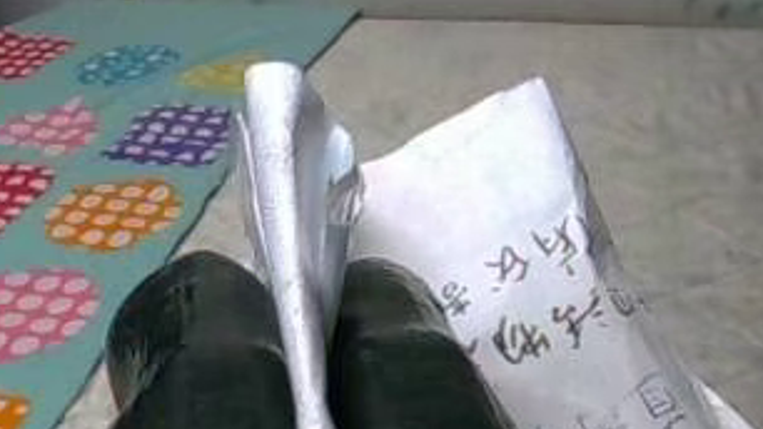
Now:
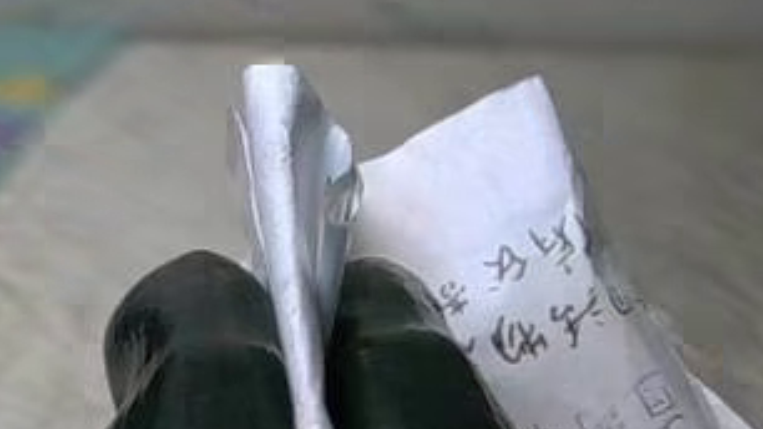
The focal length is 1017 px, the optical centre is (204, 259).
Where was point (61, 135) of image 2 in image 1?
hidden
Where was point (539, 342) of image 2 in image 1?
moved
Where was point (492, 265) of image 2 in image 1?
moved
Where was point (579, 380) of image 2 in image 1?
moved
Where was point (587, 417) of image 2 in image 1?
moved
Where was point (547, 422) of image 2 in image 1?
moved
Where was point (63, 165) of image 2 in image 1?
hidden
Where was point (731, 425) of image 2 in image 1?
on the gripper
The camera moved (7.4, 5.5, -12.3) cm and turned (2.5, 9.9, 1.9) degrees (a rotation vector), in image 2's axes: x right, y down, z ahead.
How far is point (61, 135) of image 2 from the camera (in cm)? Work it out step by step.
In image 1: hidden, so can't triangulate
Estimated depth ~ 118.5 cm
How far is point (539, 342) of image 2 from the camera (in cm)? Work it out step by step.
In image 1: it moved, so can't triangulate
Estimated depth ~ 11.3 cm
